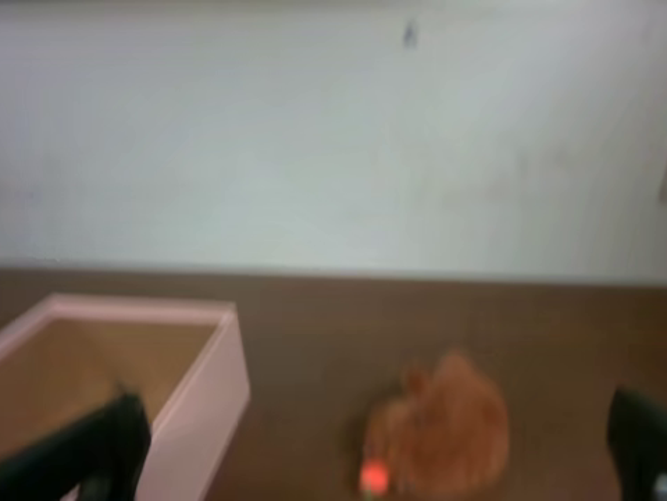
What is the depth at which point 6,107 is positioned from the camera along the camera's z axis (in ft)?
2.23

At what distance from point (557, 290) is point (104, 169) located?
686 millimetres

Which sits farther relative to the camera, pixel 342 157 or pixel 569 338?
pixel 342 157

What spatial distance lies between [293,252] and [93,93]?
35.6cm

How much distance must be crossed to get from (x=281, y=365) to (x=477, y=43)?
445 mm

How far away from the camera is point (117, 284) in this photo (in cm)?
69.9

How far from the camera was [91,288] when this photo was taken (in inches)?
27.30

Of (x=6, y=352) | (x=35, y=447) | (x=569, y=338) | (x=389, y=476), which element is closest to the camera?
(x=35, y=447)

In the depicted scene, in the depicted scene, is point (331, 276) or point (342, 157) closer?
point (342, 157)

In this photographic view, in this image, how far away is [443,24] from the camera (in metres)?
0.53

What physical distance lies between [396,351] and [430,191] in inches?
9.45

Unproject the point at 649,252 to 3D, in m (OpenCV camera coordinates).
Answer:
(0.450, 0.003, 0.605)

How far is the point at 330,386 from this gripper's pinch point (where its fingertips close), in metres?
0.39

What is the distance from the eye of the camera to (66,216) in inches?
29.13

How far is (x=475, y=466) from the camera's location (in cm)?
32.1

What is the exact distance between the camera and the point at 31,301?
666 millimetres

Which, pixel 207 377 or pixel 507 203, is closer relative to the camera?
pixel 207 377

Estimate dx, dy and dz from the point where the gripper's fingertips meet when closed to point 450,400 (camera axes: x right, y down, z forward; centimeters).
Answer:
(8.2, 7.8, 24.0)

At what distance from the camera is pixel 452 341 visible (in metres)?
0.52

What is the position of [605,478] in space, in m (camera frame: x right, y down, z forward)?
(0.221, 0.185, 0.348)

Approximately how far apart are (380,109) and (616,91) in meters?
0.29

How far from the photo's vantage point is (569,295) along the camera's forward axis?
0.60m

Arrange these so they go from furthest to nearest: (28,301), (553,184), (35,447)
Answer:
(28,301)
(553,184)
(35,447)

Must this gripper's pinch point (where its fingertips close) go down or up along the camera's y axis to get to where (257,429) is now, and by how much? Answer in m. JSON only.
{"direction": "down", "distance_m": 0.131}

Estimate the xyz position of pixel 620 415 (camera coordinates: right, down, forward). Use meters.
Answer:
(0.057, 0.033, 0.085)

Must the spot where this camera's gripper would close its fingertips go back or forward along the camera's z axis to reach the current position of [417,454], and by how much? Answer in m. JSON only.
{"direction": "forward", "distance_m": 0.233}

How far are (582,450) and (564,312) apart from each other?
0.748ft
